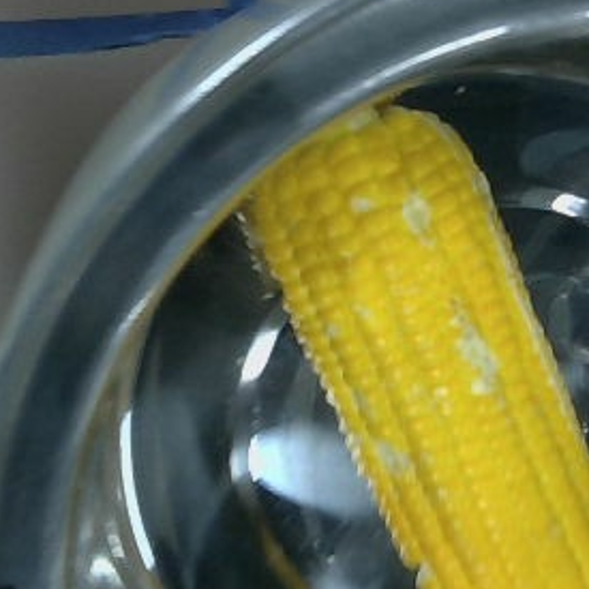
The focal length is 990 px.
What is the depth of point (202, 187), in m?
0.177
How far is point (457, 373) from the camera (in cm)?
22.6
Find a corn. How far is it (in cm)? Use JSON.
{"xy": [382, 240], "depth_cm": 22.1}
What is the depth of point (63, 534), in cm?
18.7
